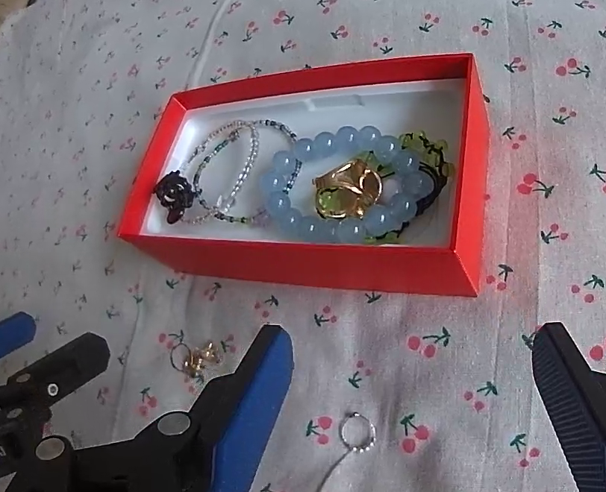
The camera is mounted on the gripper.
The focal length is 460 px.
Work out how far point [429, 416] is from the camera's viewpoint. Round it.
18 centimeters
point [326, 228] further than 15 centimeters from cam
Reply YES or NO.
YES
What's the camera depth reading for point [579, 376]? Round it.
8 centimeters
Which of point [242, 229] and point [508, 290] is the camera farther from?
Point [242, 229]
For this image, is point [469, 150] less than 7.8 centimeters away from the camera? Reply YES or NO.
NO
Give me the range from the camera to point [393, 227]. Round it.
18 centimeters
distance point [326, 228] and point [393, 227]
Round it.
3 centimeters
how far away is point [579, 376] from point [429, 416]
Round it.
11 centimeters
